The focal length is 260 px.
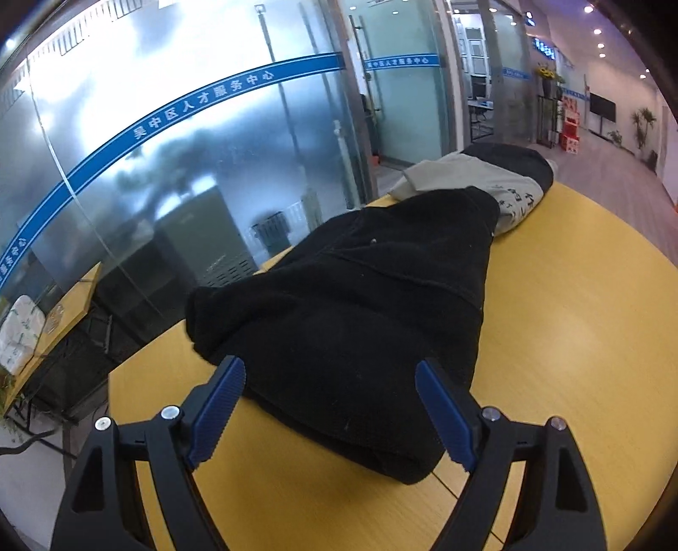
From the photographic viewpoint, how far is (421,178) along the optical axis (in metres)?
0.529

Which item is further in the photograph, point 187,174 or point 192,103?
point 187,174

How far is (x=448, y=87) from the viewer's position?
1406 mm

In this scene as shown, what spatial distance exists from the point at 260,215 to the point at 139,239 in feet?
2.332

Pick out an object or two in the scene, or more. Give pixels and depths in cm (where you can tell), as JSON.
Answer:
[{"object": "yellow wooden bench", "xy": [572, 339]}, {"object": "black knitted garment", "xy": [360, 305], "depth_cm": 29.7}]

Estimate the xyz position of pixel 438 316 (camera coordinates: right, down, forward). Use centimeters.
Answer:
(12.2, 2.7, 27.5)

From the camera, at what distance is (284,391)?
0.260m

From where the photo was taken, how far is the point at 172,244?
1212 mm

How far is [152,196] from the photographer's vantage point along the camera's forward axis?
3.291 ft

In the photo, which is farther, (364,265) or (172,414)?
(364,265)

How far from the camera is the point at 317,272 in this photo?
12.39 inches

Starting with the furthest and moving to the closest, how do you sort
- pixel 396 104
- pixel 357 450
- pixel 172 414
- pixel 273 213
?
1. pixel 396 104
2. pixel 273 213
3. pixel 357 450
4. pixel 172 414

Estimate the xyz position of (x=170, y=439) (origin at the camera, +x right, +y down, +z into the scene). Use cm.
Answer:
(-5.0, 4.6, 6.1)

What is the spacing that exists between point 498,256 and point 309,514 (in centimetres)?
50.7

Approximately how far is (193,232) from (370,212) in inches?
46.89

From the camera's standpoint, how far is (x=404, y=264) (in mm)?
307

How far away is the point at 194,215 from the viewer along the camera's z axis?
1205mm

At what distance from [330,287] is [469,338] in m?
0.173
